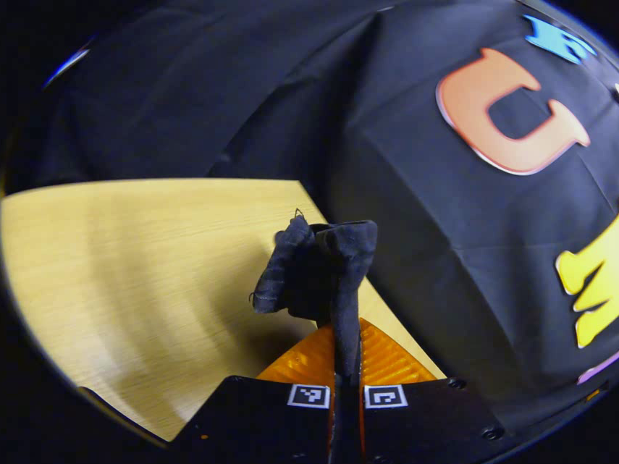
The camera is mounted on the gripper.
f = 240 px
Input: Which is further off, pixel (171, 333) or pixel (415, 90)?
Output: pixel (415, 90)
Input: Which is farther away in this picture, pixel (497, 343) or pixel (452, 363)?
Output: pixel (452, 363)
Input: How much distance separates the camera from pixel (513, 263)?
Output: roughly 0.266 meters
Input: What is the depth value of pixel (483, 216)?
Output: roughly 0.290 meters
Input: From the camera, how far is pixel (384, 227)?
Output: roughly 0.379 meters
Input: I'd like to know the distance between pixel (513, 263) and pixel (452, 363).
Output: roughly 0.275 meters
